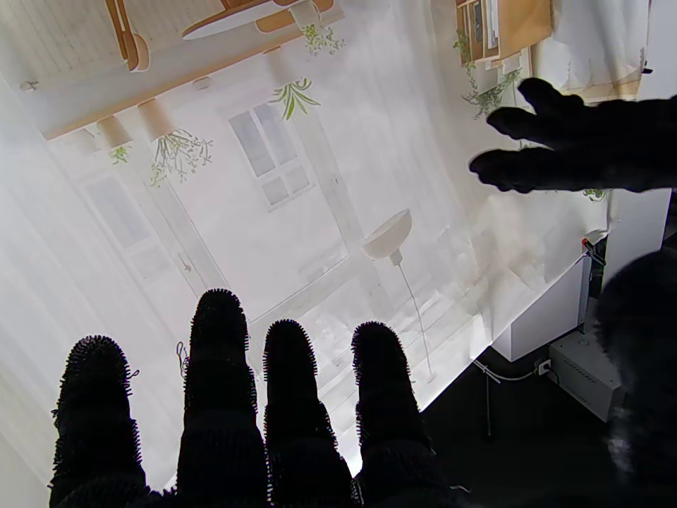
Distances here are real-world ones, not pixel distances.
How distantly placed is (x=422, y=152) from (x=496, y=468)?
1.93 meters

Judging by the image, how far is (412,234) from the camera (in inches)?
31.61

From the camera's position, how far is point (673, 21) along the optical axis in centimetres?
151.4

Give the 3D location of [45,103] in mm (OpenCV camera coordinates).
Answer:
(-366, -188, 452)

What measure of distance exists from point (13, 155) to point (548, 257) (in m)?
1.26

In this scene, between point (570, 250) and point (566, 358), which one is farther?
point (566, 358)

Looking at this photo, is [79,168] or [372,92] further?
[372,92]

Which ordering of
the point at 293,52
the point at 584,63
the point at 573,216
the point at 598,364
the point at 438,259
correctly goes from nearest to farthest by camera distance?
the point at 293,52
the point at 438,259
the point at 584,63
the point at 573,216
the point at 598,364

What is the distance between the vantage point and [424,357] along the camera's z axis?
87.8cm

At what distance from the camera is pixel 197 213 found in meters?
0.56

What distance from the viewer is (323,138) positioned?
0.65 metres

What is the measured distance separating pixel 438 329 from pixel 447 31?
0.63 metres

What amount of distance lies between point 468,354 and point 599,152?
2.655ft

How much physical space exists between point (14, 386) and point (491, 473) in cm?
219.8

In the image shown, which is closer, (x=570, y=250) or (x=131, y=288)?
(x=131, y=288)

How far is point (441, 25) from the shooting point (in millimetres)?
794

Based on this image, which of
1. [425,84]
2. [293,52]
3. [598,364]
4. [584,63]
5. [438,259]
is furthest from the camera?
[598,364]

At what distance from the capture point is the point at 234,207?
1.918ft

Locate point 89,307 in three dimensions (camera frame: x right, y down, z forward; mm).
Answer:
(-342, 74, 501)

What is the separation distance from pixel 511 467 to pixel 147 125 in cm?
228.3

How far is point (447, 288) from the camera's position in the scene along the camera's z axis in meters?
0.89

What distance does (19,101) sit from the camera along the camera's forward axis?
1.422 ft

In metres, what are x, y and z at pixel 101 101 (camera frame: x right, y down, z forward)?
(-0.313, -0.202, 0.486)
